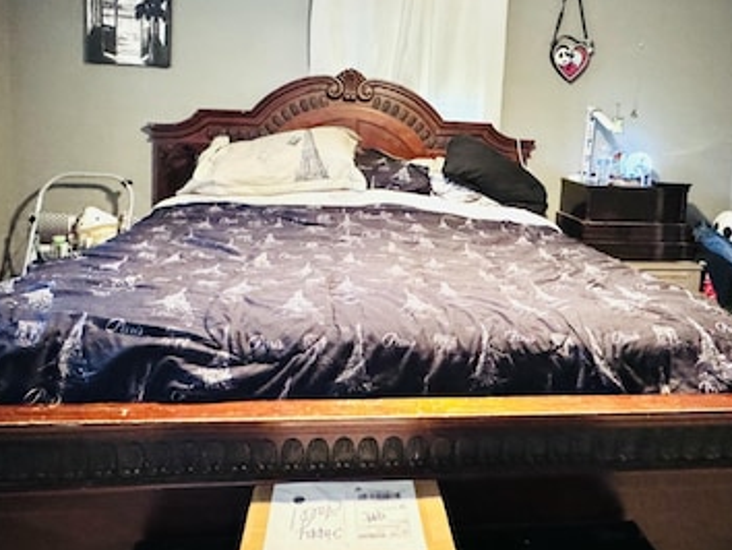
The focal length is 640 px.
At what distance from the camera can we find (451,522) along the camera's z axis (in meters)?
1.42

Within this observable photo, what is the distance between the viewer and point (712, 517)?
141 cm

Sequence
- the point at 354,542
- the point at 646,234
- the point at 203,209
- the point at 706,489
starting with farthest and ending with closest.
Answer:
1. the point at 646,234
2. the point at 203,209
3. the point at 706,489
4. the point at 354,542

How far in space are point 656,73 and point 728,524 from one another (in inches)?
111

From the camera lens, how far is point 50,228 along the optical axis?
3.32 metres

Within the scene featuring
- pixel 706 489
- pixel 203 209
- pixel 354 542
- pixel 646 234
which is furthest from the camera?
pixel 646 234

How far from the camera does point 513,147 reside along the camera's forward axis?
3.42 m

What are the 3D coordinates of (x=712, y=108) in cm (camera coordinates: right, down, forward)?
(206, -98, 354)

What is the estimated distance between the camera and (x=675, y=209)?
3238 millimetres

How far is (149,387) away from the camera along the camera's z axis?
1321 mm

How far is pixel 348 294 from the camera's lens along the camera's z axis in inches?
60.9

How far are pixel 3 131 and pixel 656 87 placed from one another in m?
3.51

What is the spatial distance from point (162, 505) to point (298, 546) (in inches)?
13.3

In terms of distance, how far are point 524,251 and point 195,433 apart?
4.11 ft

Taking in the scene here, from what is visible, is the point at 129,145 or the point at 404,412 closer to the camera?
the point at 404,412

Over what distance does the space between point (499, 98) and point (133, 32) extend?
76.8 inches

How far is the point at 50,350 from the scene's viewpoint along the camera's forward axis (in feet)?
4.30

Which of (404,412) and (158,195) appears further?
(158,195)

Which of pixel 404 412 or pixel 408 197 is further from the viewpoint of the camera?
pixel 408 197

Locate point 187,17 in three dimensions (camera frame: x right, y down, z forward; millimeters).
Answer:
(-923, -1343, 3250)

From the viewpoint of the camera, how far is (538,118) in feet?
11.5

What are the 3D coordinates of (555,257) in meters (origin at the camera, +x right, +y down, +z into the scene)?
(0.62, -0.06, 2.04)

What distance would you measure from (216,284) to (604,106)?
8.98ft
